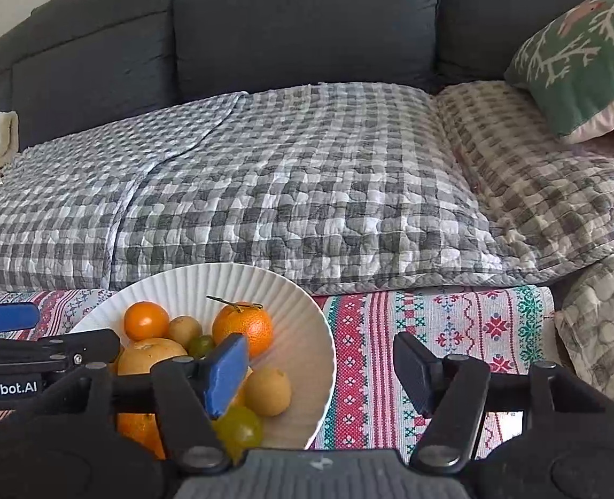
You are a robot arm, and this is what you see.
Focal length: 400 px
Would you say point (268, 379) sits under 400 millimetres away from the camera?
=> yes
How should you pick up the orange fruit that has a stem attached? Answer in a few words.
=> Grip its sides gently, without squeezing.
Which is the closer of the two, point (346, 289) or the brown round fruit @ (267, 390)? Use a full sentence.
=> In the comparison between point (346, 289) and the brown round fruit @ (267, 390), the closer to the camera is the brown round fruit @ (267, 390).
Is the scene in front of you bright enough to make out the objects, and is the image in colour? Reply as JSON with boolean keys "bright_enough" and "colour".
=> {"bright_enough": true, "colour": true}
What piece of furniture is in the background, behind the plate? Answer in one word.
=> Sofa
Need depth of the patterned cloth @ (458, 324) from the camera. Use a full sentence.
=> Measured from the camera, the patterned cloth @ (458, 324) is 241 millimetres away.
